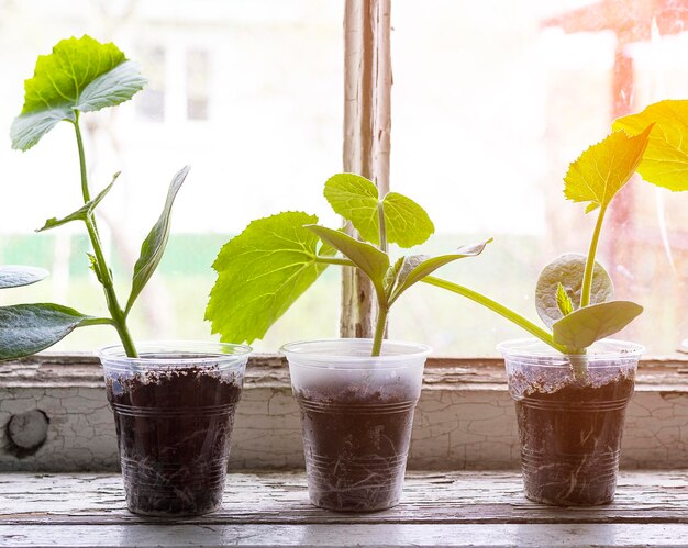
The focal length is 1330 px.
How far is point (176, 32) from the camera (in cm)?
71.7
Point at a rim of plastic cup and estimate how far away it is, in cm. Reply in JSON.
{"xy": [173, 347], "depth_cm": 67.7}
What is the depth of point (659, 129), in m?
0.643
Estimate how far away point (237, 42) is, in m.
0.718
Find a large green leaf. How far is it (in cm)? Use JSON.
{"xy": [155, 242], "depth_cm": 60.9}
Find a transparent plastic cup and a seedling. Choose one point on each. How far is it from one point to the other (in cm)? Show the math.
Transparent plastic cup: at (175, 422), depth ≈ 61.1 cm
Seedling: at (313, 248), depth ≈ 65.3 cm
Offset across the image ≈ 10.2 cm
Depth offset = 65.3 - 61.1 = 4.2 cm
Total distance = sqrt(offset across the image^2 + depth offset^2) = sqrt(10.2^2 + 4.2^2) = 11.0 cm
